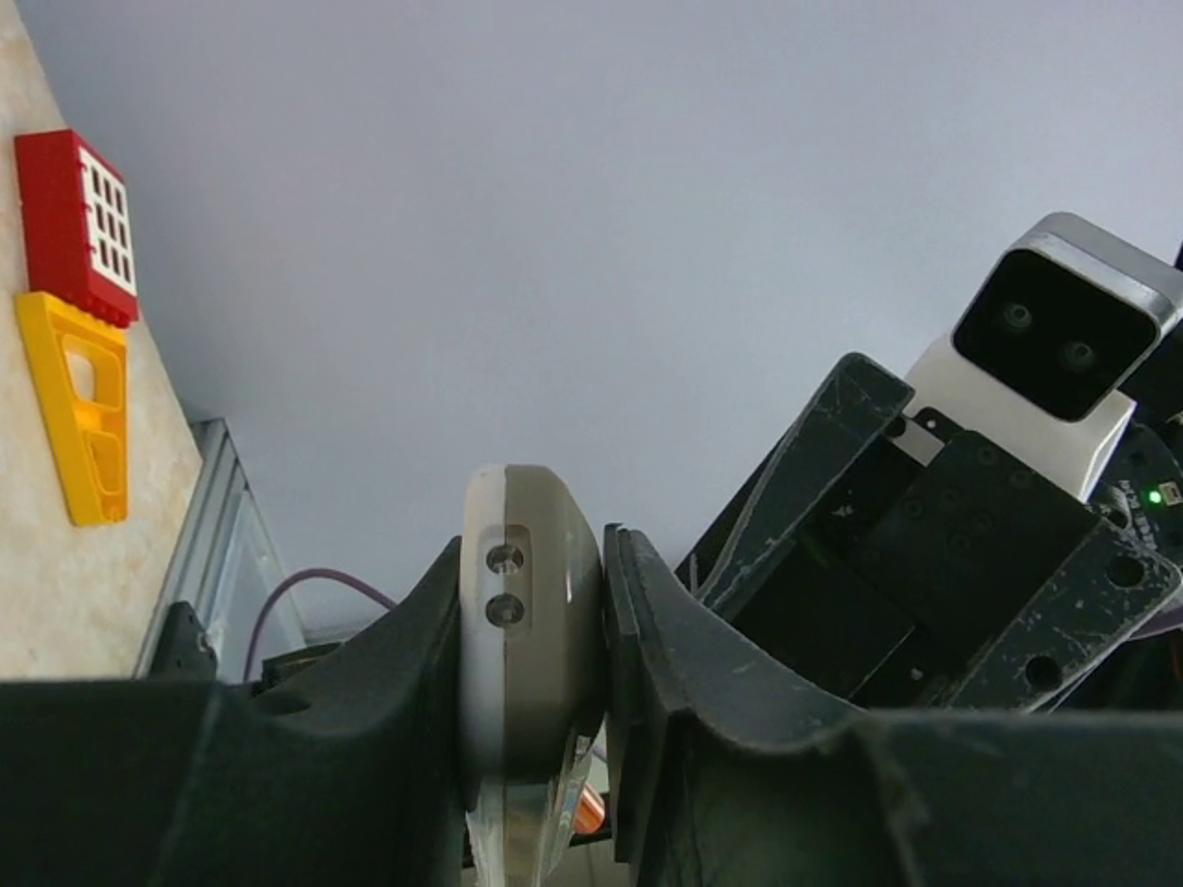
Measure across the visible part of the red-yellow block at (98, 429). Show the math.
Physical size ≈ 12.7 cm
Edges: (65, 304), (122, 520)
Apparent size = √((122 − 65)² + (520 − 304)²) = 223 px
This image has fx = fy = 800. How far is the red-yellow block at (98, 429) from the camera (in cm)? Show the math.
Distance from the camera = focal length × physical size / apparent size = 800 × 12.7 / 223 = 45.6 cm
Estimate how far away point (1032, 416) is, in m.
0.23
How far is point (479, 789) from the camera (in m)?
0.11
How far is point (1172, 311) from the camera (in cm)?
19.5
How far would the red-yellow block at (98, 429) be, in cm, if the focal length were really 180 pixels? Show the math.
Distance from the camera = focal length × physical size / apparent size = 180 × 12.7 / 223 = 10.3 cm
